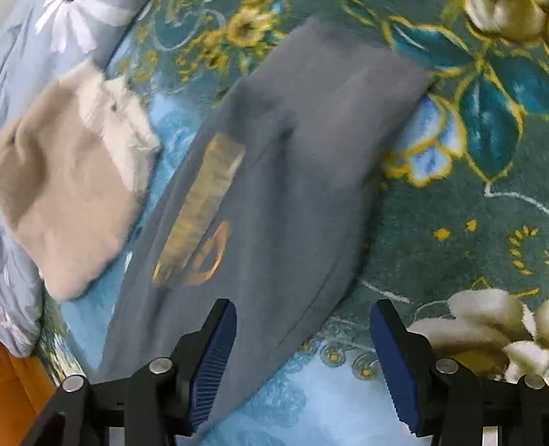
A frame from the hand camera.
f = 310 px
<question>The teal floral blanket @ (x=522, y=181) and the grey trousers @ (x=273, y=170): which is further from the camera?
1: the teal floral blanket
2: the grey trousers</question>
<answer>2</answer>
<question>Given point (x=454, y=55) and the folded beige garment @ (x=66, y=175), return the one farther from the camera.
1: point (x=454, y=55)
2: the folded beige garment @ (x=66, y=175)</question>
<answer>2</answer>
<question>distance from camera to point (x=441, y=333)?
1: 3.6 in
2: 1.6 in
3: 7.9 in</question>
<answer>3</answer>
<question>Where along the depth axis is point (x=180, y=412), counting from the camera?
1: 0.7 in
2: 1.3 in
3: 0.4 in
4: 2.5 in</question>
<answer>4</answer>
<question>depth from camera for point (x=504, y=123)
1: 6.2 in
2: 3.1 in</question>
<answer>1</answer>
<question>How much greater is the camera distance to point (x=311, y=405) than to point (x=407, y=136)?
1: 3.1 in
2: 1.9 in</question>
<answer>1</answer>
